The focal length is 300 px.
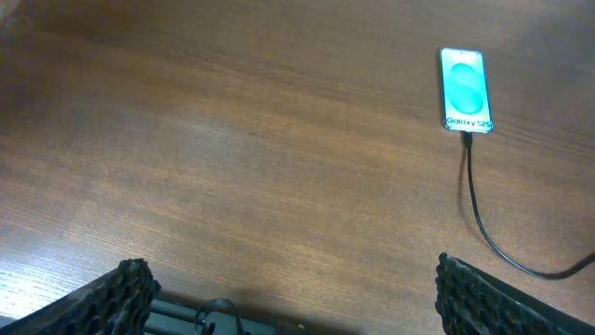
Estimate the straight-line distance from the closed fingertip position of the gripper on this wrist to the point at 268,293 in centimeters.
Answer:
29.4

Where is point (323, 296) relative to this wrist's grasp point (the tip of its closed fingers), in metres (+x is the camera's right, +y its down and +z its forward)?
(0.032, 0.122, 0.269)

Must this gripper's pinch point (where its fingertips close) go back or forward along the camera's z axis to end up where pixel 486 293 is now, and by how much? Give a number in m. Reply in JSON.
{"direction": "back", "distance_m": 0.022}

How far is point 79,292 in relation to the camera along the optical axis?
2.71 inches

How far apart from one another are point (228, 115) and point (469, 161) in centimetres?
35.5

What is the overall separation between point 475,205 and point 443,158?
76 mm

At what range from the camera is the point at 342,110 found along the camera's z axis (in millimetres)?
451

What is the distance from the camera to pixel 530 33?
0.52 meters

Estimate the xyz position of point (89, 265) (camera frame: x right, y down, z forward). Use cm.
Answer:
(-25.3, 11.9, 36.2)

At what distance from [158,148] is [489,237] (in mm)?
462

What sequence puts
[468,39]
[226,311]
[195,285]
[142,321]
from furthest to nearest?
[468,39] > [195,285] > [226,311] > [142,321]

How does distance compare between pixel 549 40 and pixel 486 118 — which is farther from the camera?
pixel 549 40

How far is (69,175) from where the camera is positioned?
1.305 ft

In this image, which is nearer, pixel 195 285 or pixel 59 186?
pixel 195 285

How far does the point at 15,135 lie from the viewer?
413mm

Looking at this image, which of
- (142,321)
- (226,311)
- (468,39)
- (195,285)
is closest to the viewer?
(142,321)

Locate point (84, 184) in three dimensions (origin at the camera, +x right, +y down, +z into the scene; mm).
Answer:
(-283, 22, 395)

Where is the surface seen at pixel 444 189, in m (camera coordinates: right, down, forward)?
(0.203, 0.030, 0.418)

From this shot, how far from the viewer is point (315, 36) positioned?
496mm

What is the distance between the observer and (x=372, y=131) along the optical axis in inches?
17.39

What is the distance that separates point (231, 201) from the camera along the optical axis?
0.40 m

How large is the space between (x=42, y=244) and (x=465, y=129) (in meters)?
0.59

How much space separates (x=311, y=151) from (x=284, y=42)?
19.5 cm

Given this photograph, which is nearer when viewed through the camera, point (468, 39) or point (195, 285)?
point (195, 285)

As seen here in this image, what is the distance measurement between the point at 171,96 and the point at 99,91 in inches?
4.22

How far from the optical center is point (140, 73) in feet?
1.50

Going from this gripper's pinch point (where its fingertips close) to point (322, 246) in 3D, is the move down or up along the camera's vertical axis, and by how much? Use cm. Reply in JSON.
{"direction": "down", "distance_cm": 6.6}
